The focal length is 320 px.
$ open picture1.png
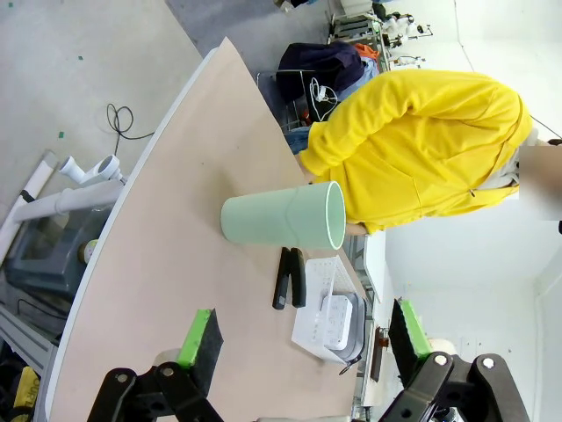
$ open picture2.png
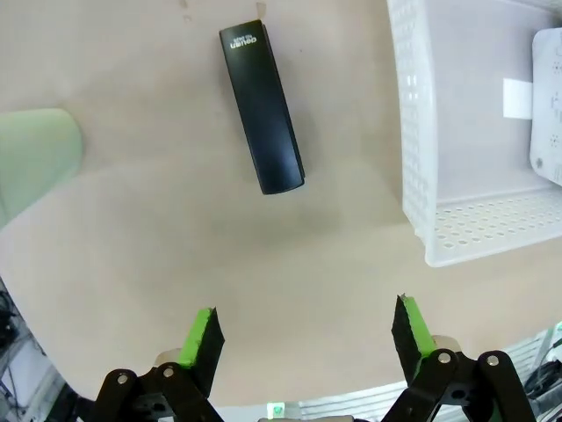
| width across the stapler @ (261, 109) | 1.1 inches. |
